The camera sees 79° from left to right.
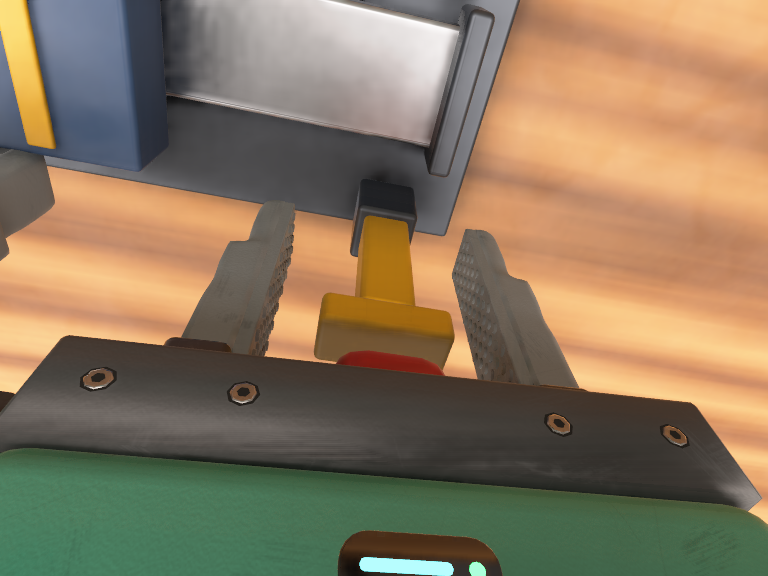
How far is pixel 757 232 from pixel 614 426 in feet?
0.655

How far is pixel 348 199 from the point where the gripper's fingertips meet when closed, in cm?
3.7

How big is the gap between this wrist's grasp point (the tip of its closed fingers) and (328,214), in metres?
0.041

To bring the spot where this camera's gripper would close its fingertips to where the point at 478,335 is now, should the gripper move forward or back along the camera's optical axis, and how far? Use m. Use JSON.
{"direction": "back", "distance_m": 0.032}

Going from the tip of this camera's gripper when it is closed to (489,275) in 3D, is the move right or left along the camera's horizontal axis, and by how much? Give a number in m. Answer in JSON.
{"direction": "right", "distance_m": 0.033}

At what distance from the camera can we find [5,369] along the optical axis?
26.6 cm

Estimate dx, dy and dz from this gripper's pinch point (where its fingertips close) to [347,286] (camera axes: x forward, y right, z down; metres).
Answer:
(0.070, -0.016, 0.016)

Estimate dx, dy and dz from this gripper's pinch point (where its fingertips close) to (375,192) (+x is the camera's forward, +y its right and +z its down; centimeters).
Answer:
(1.3, -0.1, -1.9)

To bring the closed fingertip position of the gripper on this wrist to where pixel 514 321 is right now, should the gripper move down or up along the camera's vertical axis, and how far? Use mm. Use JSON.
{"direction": "down", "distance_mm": 25}

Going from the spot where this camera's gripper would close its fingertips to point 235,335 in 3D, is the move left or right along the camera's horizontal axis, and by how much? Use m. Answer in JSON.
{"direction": "left", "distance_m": 0.029}

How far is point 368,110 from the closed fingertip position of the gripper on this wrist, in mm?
45

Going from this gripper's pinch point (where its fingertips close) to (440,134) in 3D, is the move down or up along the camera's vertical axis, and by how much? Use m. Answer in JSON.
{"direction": "up", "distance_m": 0.035}

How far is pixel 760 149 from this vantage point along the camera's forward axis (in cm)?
19.5

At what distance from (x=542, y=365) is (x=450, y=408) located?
41 millimetres

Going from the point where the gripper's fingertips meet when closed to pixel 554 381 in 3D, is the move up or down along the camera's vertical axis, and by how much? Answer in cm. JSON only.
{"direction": "down", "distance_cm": 3.7}

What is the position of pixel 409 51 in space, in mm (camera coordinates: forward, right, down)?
(152, 8, -77)

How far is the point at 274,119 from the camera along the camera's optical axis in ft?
0.571

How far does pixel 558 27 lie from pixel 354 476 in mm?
172

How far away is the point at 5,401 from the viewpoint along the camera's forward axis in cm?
8.6

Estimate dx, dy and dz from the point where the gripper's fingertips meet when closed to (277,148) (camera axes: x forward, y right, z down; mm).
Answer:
(16, -39, -37)
